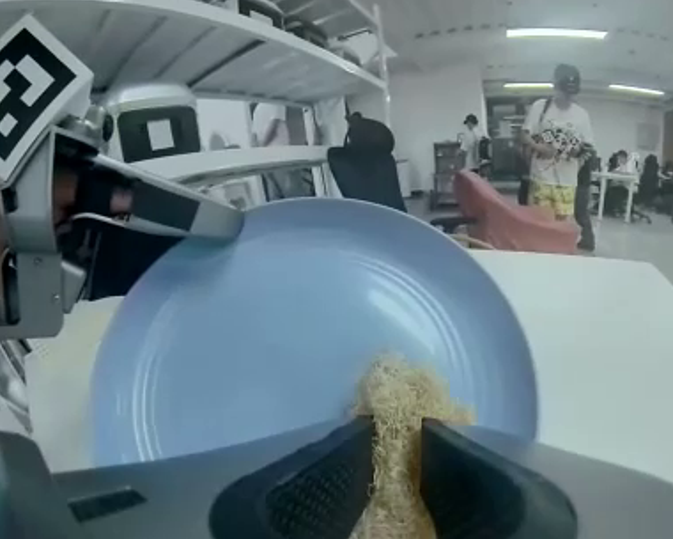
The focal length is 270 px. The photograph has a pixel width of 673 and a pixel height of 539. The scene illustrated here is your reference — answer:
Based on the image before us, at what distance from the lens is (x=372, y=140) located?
1100mm

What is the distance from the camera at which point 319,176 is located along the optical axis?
1949 mm

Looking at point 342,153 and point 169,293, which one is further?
point 342,153

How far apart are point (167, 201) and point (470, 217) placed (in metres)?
1.358

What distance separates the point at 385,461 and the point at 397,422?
1.8 centimetres

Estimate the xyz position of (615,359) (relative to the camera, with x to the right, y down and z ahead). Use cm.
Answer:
(24.4, 7.9, 14.9)

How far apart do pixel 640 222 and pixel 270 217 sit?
525.0cm

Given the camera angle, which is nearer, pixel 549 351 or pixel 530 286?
pixel 549 351

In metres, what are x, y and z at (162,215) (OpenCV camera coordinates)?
(-0.105, -0.033, 0.154)

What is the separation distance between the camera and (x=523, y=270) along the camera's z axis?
1.075 feet

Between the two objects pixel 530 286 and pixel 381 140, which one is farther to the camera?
pixel 381 140

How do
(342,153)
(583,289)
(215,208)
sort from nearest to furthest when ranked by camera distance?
(215,208), (583,289), (342,153)

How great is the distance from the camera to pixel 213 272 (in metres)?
0.190

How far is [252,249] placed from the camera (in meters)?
0.196

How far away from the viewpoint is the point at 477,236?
133.3cm

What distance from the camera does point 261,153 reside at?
80.2 centimetres

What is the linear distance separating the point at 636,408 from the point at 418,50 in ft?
16.746

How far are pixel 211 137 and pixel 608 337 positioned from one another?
15.061 ft

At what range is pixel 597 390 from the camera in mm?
134

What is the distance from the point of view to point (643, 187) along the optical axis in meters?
2.546

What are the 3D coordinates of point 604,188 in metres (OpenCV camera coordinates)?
(4.174, -1.431, 2.870)

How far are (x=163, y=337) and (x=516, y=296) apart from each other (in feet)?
1.176

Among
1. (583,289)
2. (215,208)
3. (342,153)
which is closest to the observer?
(215,208)
